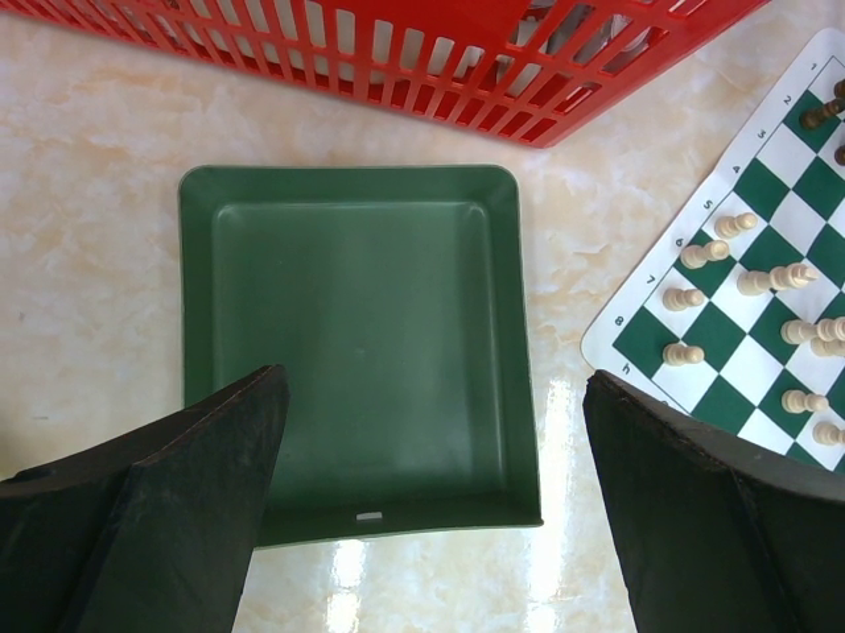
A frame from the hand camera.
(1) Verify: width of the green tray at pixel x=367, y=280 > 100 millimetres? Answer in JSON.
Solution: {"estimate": true}
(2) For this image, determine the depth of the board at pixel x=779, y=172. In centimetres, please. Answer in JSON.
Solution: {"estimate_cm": 38.1}
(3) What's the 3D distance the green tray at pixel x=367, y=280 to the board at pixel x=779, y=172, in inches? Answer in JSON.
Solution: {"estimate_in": 12.5}
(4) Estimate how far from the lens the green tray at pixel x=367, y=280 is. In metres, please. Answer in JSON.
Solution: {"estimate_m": 0.332}
